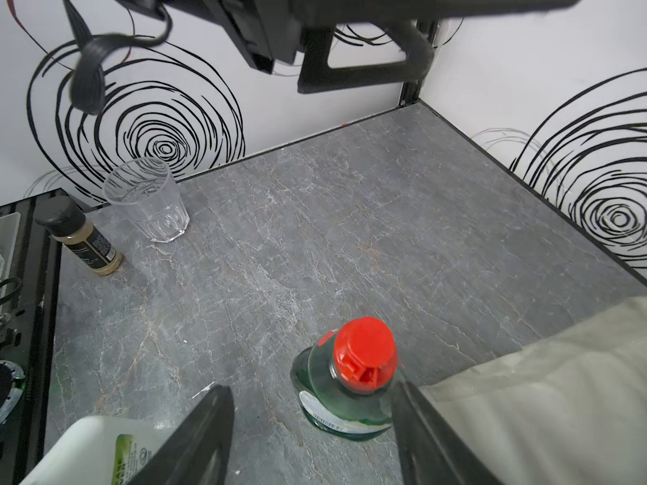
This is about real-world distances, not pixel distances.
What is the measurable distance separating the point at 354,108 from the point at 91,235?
1.760ft

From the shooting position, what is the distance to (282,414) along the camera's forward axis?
282mm

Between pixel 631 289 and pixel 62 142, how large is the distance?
2.729 feet

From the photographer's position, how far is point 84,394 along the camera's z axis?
0.943ft

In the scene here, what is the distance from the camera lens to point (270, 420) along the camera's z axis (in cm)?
27.9

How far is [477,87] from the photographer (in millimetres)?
528

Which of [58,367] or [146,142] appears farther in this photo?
[146,142]

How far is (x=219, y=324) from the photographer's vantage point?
0.33m

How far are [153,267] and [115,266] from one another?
5.0cm

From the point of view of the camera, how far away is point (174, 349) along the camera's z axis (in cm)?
31.5

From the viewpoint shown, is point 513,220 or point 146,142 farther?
point 146,142

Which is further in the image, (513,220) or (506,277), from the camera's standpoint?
(513,220)

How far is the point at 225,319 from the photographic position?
1.098ft

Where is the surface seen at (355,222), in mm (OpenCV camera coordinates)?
(48, -29, 420)

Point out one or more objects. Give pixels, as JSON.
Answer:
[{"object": "dark green bottle", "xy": [345, 386]}]

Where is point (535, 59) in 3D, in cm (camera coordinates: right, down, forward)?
(33.0, -26.7, 43.7)

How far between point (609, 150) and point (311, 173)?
1.403 ft

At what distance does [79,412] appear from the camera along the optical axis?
27.8cm
